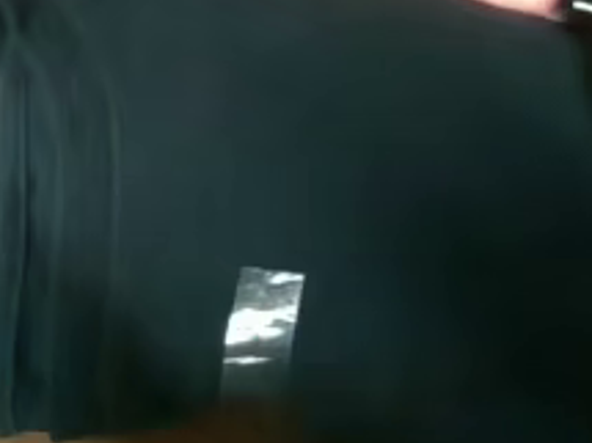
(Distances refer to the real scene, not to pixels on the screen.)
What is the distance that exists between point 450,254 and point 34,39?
100mm

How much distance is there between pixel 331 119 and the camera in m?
0.185

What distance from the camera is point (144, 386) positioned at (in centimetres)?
16.8

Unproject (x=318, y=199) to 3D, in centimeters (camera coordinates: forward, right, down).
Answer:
(17.6, 0.4, -0.5)

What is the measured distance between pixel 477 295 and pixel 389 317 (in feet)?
0.055

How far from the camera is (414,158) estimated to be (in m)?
0.182

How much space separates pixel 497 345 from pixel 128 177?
7.6 centimetres

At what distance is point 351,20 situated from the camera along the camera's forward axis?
0.654ft

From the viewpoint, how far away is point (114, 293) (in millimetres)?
170

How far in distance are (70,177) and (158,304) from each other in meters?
0.033

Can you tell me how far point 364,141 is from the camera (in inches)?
7.18

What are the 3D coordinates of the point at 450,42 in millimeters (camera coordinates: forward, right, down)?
(196, 32, -39)

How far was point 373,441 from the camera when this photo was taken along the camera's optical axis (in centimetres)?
16.9

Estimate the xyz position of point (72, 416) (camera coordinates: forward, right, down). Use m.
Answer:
(0.170, -0.043, 0.037)

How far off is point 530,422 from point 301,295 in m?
0.045

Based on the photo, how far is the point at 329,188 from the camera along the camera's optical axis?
7.00 inches

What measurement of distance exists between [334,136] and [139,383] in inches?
2.44

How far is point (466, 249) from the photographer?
175 mm
